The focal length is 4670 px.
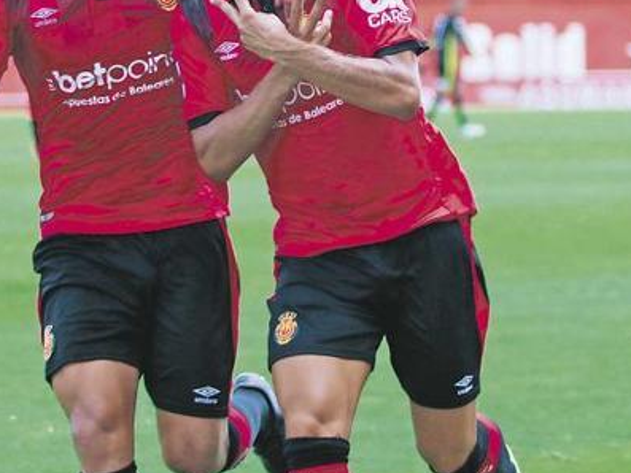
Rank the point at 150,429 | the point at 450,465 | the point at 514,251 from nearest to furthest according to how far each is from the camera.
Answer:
the point at 450,465 → the point at 150,429 → the point at 514,251

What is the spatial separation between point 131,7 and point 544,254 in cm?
2110

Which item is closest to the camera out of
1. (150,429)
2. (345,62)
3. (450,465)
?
(345,62)

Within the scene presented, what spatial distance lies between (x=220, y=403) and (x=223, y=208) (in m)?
0.57

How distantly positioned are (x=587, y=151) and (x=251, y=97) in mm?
43351

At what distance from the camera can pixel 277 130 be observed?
13.3m

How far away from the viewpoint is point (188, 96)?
12905 millimetres

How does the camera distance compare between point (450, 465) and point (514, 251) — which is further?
point (514, 251)

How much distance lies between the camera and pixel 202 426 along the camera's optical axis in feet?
44.7

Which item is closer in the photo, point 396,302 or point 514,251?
point 396,302

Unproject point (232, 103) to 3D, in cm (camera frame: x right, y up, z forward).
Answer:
(-23, 37, 1311)

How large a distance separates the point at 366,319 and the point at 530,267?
763 inches

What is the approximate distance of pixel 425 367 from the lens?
538 inches

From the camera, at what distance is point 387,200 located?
1328 centimetres

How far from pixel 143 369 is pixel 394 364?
35.8 inches

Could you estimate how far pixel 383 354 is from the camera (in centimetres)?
2527

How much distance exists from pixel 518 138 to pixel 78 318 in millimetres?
49147

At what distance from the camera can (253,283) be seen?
30966 mm

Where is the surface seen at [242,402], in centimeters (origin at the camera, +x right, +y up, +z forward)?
(-24, -55, 1542)

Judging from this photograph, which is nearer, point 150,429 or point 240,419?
point 240,419

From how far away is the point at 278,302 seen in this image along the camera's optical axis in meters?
13.4

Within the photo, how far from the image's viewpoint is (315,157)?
43.3ft

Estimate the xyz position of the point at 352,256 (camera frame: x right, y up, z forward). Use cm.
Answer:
(10, -6, 1325)
